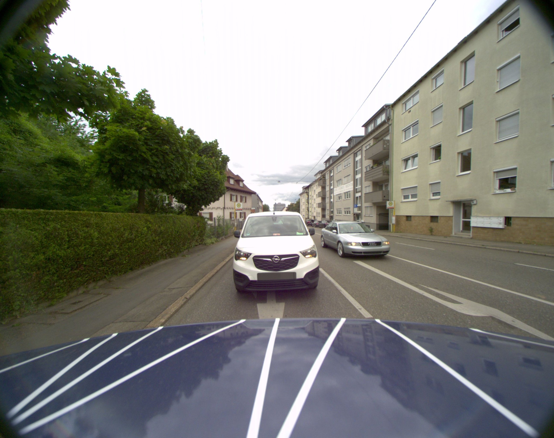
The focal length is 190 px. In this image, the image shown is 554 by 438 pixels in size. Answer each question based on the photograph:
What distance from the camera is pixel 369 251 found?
733 cm

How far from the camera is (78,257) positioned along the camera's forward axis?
3661 mm

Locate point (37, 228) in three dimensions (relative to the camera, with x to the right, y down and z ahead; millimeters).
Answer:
(-3890, 124, 3149)

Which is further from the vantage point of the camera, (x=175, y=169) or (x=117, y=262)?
(x=175, y=169)

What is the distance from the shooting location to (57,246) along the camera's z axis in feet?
10.9

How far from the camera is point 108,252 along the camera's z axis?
4.33 metres

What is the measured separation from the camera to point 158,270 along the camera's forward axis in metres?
6.23

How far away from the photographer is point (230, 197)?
30438 mm

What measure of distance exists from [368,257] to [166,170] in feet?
25.7

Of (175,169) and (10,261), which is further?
(175,169)

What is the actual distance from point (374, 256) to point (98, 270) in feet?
28.6

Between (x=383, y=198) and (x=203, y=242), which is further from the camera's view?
(x=383, y=198)

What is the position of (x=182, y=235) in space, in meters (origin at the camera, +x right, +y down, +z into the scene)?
(-3.87, 0.58, 7.86)

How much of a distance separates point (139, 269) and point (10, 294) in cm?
285

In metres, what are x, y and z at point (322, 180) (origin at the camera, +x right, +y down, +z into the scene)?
(10.52, -9.63, 46.30)

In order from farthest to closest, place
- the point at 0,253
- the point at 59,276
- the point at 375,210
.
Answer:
the point at 375,210, the point at 59,276, the point at 0,253

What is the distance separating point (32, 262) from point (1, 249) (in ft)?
1.35

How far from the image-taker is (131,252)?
507 cm

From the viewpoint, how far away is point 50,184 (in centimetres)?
701

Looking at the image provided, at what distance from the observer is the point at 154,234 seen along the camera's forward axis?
596 centimetres

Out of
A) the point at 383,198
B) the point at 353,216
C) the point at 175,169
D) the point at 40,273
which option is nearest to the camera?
the point at 40,273

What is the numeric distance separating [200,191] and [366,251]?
25.6 ft

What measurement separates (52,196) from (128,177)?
439 cm
